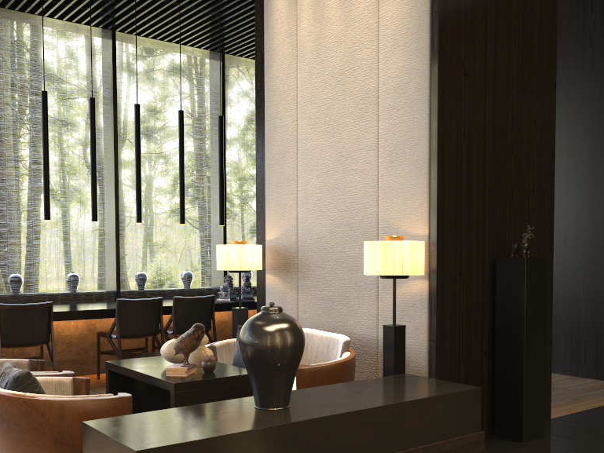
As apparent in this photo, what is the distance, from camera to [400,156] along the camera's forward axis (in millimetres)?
4669

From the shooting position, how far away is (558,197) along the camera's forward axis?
7.07m

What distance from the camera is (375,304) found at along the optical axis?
4833 mm

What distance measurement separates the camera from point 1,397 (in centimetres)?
322

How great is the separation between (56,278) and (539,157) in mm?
5742

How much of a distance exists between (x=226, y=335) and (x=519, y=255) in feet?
13.8

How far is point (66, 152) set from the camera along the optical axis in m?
8.42

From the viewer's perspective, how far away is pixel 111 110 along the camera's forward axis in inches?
345

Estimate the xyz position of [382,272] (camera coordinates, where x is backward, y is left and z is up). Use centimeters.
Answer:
(-414, -48, -27)

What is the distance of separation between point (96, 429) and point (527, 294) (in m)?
2.83

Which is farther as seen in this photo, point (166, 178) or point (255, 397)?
point (166, 178)

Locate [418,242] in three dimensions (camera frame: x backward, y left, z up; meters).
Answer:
(-4.17, -0.70, -0.09)

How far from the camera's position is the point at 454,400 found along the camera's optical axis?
3.51 m

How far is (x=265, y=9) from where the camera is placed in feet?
19.9

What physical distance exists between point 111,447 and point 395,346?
6.65 feet

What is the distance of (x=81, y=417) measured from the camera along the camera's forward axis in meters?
3.20

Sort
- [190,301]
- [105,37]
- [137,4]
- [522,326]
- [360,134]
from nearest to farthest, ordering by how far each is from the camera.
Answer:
1. [522,326]
2. [360,134]
3. [190,301]
4. [137,4]
5. [105,37]

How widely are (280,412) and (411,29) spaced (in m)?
2.73

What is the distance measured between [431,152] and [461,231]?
1.79ft

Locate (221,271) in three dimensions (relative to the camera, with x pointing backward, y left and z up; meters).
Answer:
(-9.56, 1.10, -0.62)

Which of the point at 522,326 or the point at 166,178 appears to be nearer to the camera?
the point at 522,326

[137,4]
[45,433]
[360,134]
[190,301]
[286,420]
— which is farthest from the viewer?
[137,4]

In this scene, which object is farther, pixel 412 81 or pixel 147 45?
pixel 147 45
